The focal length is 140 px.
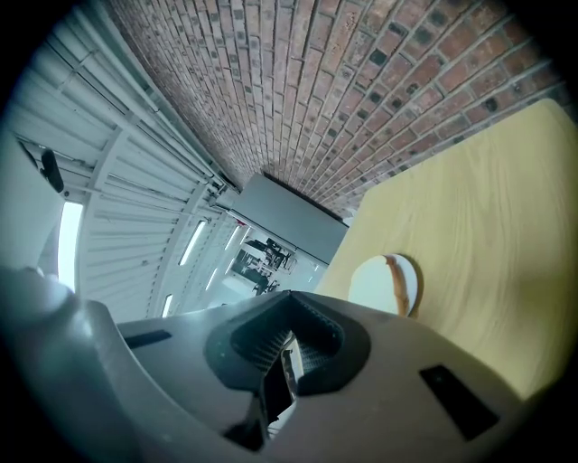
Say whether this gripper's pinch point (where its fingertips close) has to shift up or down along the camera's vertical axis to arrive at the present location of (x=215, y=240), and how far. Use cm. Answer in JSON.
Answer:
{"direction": "down", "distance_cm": 34.8}

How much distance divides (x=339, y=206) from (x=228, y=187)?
312.5 centimetres

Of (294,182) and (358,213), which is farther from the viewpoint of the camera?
(294,182)

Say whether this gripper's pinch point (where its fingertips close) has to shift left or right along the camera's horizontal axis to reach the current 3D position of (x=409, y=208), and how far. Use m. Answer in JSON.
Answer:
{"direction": "right", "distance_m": 0.288}

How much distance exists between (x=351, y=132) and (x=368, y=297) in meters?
0.638

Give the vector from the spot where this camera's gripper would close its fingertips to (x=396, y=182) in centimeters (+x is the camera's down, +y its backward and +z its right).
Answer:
(-19.6, -24.0, 33.9)

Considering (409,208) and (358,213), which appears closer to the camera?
(409,208)

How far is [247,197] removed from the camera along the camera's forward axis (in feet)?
4.915

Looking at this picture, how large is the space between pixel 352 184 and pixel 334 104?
564mm

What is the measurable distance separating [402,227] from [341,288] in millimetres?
223

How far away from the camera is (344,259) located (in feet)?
1.411

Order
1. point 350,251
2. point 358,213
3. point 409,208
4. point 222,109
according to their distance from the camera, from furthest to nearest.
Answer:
point 222,109, point 358,213, point 350,251, point 409,208

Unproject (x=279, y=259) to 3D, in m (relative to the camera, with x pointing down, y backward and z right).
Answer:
(1.024, -4.355, -0.328)

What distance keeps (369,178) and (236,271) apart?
4.672 meters

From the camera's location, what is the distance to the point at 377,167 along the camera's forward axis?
0.602m

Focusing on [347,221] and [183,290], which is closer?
[347,221]

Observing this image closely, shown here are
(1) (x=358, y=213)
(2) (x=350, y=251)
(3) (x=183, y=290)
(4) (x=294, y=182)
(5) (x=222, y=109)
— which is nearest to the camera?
(2) (x=350, y=251)

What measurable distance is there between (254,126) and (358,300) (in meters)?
1.093

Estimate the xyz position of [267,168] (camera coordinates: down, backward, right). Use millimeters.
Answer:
(-660, -1421, -240)

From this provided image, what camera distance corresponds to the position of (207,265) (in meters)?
4.305

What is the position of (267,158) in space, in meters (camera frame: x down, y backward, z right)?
(-0.659, -1.197, -0.206)

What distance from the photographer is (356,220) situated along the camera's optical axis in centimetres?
49.5

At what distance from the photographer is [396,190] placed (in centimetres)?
33.2

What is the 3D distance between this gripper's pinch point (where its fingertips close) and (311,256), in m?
1.469

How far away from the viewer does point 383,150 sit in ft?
1.612

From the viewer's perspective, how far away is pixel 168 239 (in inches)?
100.01

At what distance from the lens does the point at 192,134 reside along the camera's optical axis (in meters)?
1.425
